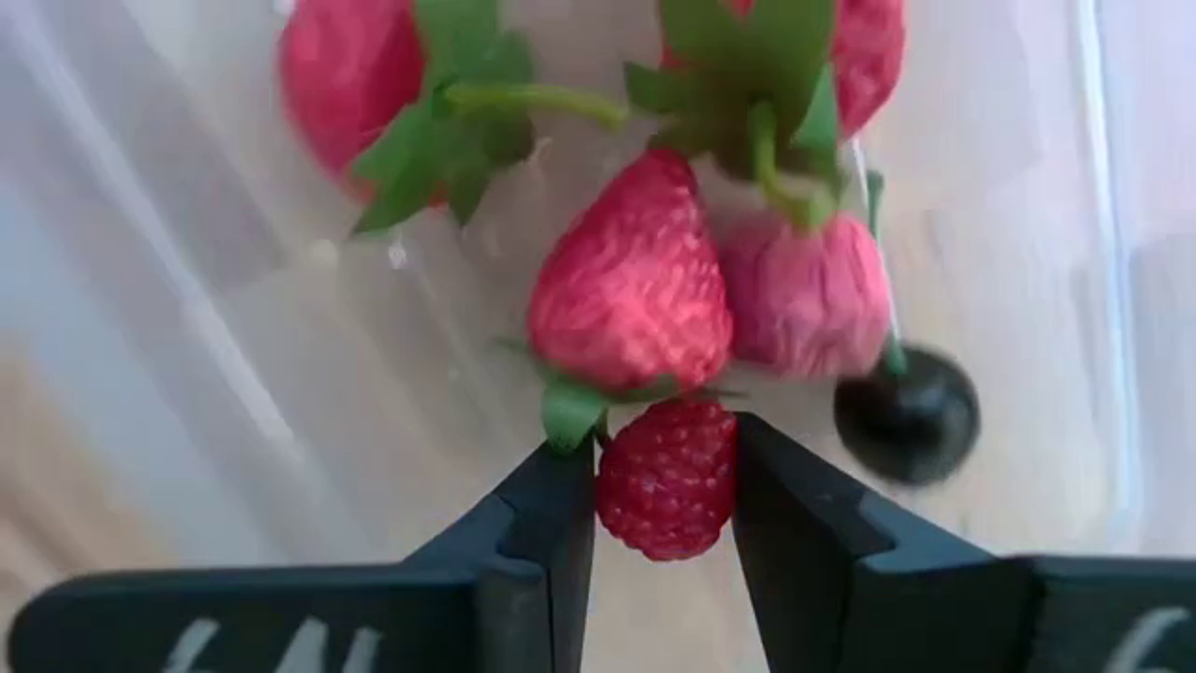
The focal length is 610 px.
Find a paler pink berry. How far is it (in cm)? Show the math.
Position in the image: (806, 296)
Opposite edges: (732, 308), (887, 285)
Size in pixels = √((887 - 732)² + (308 - 285)²) = 157 px
Real size ≈ 2.3 cm
Distance = focal length · real size / size in pixels = 610 · 2.3 / 157 = 8.9 cm
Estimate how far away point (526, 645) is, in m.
0.05
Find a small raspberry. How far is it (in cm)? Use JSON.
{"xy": [668, 479], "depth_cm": 9.2}
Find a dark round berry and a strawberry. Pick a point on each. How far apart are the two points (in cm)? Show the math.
Dark round berry: pixel (909, 419), depth ≈ 10.6 cm
Strawberry: pixel (632, 298), depth ≈ 8.4 cm
Difference in the image plane ≈ 5.3 cm
Depth difference = 10.6 - 8.4 = 2.2 cm
Straight-line distance = √(difference in the image plane² + depth difference²) = √(5.3² + 2.2²) = 5.7 cm
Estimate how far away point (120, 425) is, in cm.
12.1
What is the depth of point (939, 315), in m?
0.12
